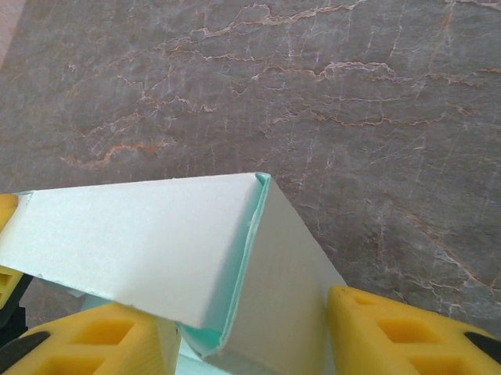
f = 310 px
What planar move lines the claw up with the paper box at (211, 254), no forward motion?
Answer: Left 0.010 meters / up 0.027 meters.
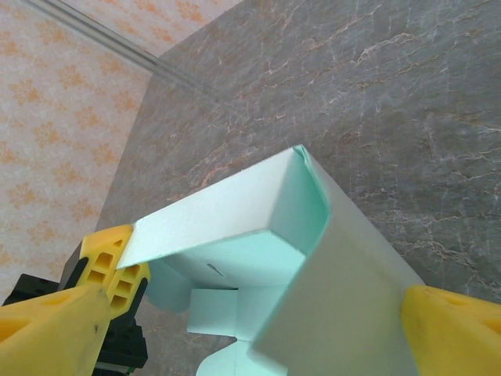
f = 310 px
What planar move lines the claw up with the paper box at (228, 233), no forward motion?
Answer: Left 0.010 meters / up 0.003 meters.
